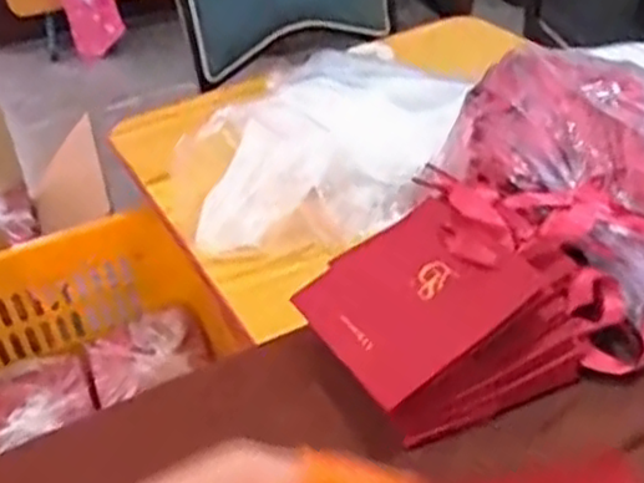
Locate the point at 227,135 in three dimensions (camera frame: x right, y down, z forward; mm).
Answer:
(-108, -121, 939)

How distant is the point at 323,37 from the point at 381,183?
457 mm

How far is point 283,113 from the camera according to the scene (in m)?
0.89

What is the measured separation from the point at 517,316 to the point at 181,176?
42.7 centimetres

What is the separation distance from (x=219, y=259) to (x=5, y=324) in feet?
1.25

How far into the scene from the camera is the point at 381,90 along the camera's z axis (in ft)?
3.06

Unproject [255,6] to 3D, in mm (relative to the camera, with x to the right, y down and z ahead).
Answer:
(-97, -343, 1205)

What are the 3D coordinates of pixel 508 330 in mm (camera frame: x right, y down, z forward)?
(125, 59, 550)

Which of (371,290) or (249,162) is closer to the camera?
(371,290)

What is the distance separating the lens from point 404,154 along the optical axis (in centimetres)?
88.2

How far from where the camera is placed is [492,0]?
7.714 feet

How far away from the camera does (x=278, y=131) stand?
2.875 ft

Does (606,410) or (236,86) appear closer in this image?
(606,410)

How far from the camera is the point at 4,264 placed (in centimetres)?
101.8

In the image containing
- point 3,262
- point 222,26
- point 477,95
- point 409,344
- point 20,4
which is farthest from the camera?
point 20,4

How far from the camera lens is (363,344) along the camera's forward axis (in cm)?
58.6

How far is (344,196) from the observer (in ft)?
2.78

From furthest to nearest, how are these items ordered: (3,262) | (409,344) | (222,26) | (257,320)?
1. (222,26)
2. (3,262)
3. (257,320)
4. (409,344)

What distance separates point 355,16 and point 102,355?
24.67 inches

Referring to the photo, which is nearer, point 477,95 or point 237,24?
point 477,95

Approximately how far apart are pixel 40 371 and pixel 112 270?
158mm

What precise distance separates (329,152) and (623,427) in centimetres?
41.3

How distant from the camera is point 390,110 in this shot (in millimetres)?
906
